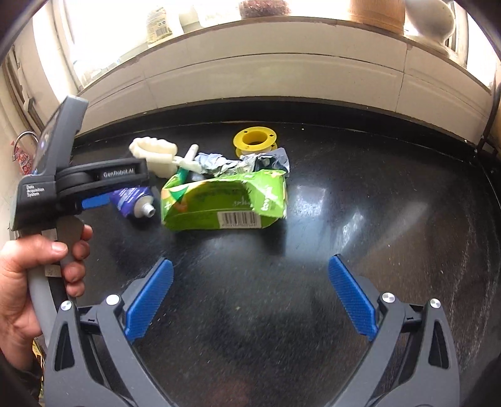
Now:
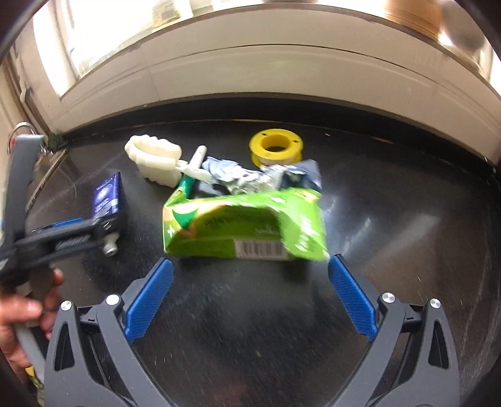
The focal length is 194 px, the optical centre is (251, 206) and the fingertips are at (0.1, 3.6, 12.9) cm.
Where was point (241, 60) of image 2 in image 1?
[229, 70]
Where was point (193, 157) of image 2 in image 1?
[186, 153]
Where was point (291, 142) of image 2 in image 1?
[268, 137]
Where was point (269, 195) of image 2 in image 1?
[243, 175]
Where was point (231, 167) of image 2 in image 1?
[217, 158]
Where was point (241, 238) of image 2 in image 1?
[223, 210]
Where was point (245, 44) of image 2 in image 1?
[232, 55]
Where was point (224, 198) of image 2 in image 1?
[209, 179]
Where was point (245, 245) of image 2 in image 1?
[226, 216]
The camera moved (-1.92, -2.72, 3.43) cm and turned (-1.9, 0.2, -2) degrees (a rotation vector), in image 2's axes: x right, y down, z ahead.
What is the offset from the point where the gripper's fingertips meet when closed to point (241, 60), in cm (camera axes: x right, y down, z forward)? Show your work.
Match in image 1: (229, 70)
Lens distortion: too large to triangulate
Estimated depth ≈ 20.6 cm
Right of the camera ≈ -1.3 cm
Down from the camera ≈ -19.6 cm
From the fingertips = (right, down, depth) − fingertips = (-1.3, -19.6, 20.6) − (0.1, 3.6, 12.9) = (-1.4, -23.2, 7.7) cm
If I closed now, would that point be between the fingertips? no
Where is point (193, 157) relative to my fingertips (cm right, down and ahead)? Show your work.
Match in image 1: (186, 153)
Lens distortion: too large to triangulate
Estimated depth ≈ 22.2 cm
Right of the camera ≈ -7.0 cm
Down from the camera ≈ -6.0 cm
From the fingertips = (right, down, depth) − fingertips = (-7.0, -6.0, 22.2) − (0.1, 3.6, 12.9) = (-7.1, -9.6, 9.3) cm
If I closed now, would that point be between the fingertips? no
